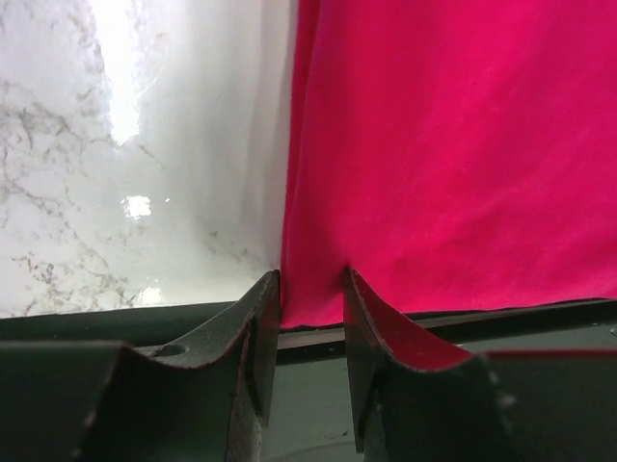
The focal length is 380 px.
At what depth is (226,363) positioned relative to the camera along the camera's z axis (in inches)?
2.54

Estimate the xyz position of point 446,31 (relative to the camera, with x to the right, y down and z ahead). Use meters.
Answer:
(0.042, -0.064, 0.119)

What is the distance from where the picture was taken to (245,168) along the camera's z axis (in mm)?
132

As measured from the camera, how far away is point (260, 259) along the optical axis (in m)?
0.152

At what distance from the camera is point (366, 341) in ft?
0.279

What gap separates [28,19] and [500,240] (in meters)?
0.179

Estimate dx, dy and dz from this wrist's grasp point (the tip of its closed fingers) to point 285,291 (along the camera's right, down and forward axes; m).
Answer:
(-0.010, 0.005, 0.005)

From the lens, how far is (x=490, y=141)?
0.471ft

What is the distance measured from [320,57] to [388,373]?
9.4 cm

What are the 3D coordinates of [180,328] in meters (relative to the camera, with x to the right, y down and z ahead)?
(-0.056, 0.041, 0.159)

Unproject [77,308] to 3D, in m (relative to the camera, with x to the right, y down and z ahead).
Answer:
(-0.090, 0.029, 0.142)

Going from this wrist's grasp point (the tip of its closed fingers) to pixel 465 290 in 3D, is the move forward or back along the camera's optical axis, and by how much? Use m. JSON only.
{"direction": "forward", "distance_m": 0.022}

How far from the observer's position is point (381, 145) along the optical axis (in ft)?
0.442

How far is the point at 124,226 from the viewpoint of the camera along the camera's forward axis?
13.1 cm

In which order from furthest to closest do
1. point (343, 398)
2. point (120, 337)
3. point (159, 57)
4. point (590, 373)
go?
point (343, 398), point (120, 337), point (159, 57), point (590, 373)

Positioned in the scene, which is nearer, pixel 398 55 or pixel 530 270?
pixel 398 55

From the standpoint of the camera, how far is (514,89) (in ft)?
0.444

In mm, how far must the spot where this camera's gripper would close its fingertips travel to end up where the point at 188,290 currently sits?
49

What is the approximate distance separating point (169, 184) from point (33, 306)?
70mm

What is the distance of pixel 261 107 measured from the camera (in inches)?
4.86

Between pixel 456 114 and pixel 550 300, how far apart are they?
11.4 centimetres

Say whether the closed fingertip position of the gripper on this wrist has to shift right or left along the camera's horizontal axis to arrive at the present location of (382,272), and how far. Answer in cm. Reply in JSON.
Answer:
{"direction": "right", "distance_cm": 3.1}

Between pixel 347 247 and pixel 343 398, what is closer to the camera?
pixel 347 247

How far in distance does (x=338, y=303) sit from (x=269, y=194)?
0.191 feet

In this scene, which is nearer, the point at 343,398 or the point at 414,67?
the point at 414,67

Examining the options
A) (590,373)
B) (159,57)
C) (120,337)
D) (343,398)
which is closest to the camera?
(590,373)

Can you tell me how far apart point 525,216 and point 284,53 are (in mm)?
119
